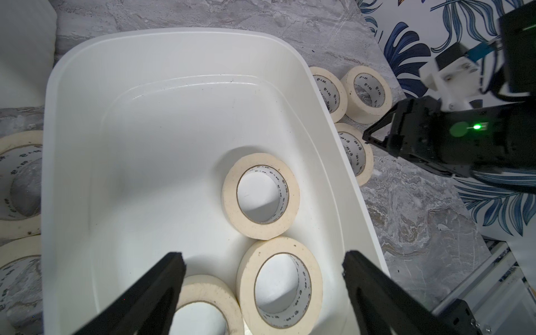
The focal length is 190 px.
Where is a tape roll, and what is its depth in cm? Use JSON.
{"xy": [294, 320], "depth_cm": 24.5}
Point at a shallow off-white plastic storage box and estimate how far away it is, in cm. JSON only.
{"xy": [164, 102], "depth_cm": 30.8}
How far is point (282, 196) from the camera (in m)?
0.303
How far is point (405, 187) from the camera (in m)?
0.393
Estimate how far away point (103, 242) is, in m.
0.228
